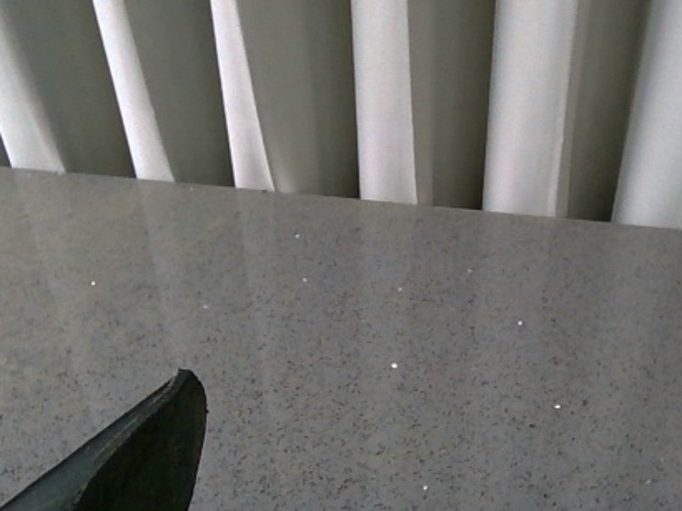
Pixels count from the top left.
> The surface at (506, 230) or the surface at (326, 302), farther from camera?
surface at (506, 230)
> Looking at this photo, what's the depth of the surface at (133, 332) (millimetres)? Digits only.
530
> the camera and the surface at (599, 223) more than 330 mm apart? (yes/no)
Yes.
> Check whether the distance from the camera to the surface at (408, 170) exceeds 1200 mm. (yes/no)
No.
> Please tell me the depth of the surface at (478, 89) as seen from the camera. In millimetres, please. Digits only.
647
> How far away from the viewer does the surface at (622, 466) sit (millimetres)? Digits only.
383
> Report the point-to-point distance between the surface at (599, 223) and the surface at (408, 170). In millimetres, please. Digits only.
199
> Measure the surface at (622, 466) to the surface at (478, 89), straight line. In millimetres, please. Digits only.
395
